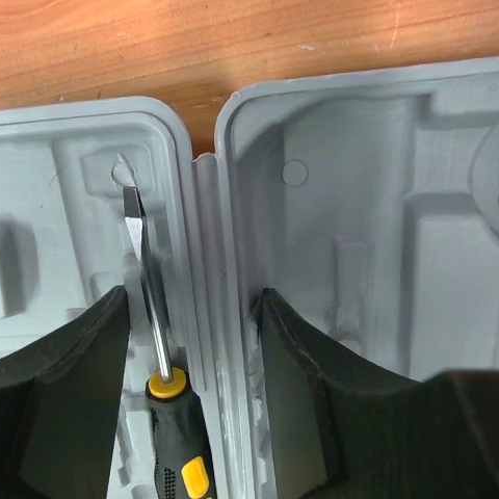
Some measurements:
(1) Distance of the black-and-yellow flat screwdriver at 179,424 from the lens? Round it.
Solution: about 15 centimetres
